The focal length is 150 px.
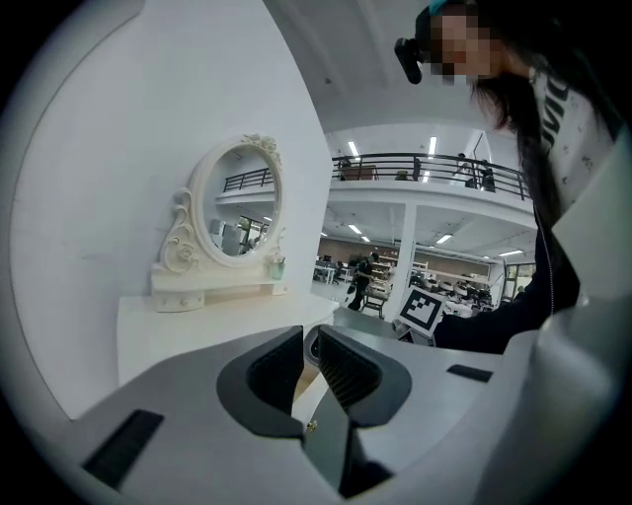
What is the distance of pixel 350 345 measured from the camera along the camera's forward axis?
73 mm

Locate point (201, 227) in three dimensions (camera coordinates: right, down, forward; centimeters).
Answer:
(-43.5, -9.7, 50.0)

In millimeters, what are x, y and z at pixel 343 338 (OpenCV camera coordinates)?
(18, 53, 82)

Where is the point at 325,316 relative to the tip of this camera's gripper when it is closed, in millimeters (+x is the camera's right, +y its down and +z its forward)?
(52, 267, 594)

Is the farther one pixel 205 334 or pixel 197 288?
pixel 197 288

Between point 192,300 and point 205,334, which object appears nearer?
point 205,334

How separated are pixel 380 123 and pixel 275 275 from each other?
4746 millimetres

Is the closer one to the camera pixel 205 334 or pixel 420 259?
pixel 205 334

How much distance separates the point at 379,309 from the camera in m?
3.246

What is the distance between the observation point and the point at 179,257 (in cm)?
44.2

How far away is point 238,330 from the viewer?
0.409 m

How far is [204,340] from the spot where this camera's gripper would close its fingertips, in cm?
40.1

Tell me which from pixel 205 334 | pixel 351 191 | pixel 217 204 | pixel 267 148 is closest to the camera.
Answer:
pixel 205 334

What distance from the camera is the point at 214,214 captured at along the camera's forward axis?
581mm

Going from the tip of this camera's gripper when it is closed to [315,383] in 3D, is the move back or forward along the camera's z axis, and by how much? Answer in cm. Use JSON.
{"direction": "forward", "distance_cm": 18.3}

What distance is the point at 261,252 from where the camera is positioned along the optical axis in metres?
0.807

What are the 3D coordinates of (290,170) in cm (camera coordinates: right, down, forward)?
(-14.7, -53.8, 89.7)

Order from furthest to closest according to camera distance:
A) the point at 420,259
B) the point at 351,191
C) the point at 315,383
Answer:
the point at 420,259
the point at 351,191
the point at 315,383

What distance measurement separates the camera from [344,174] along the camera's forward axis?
3421 mm

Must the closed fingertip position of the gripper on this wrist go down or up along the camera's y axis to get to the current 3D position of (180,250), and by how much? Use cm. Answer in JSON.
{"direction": "up", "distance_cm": 6.1}

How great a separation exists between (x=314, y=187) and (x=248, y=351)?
4.201 feet

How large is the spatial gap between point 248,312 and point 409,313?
0.560 meters

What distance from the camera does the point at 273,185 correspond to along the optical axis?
0.849 m

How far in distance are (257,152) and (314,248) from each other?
3.002ft

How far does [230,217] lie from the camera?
65.8 cm

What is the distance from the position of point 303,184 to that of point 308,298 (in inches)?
31.79

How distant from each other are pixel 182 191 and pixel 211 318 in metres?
0.464
